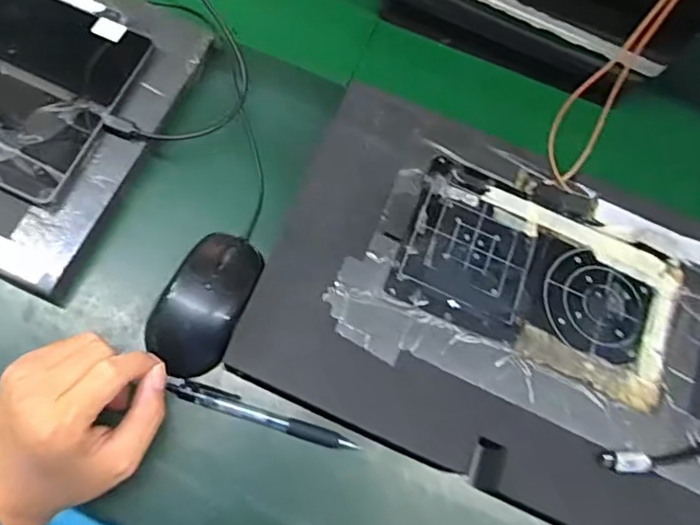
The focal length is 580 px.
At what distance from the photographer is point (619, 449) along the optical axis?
0.446 metres

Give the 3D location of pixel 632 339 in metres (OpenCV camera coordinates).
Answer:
(0.207, 0.054, 0.471)

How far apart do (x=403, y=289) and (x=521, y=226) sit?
4.47 inches

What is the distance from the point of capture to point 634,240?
1.608ft

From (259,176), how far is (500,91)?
0.251 m

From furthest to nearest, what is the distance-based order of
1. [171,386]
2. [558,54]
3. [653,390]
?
[558,54]
[653,390]
[171,386]

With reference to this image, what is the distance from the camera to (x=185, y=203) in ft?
1.523

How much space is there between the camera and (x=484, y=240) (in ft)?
1.565

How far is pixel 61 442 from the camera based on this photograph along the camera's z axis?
0.320 meters

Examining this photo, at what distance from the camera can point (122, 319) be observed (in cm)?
42.8

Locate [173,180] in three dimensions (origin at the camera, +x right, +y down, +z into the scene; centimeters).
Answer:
(-14.8, -6.9, 46.8)

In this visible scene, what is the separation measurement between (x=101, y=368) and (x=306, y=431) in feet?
0.507

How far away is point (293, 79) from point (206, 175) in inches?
4.66

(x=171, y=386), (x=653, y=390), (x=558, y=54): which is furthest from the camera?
(x=558, y=54)

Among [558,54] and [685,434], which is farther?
[558,54]

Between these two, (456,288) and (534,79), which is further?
(534,79)

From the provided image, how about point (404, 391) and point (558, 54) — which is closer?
point (404, 391)

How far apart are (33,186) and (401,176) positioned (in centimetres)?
28.6

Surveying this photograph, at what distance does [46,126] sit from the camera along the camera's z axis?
0.421 metres

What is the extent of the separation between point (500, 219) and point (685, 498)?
0.722 feet

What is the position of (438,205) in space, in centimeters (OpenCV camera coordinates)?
(6.9, -4.8, 47.9)

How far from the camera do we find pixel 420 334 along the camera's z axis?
445mm

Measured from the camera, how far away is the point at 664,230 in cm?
48.9
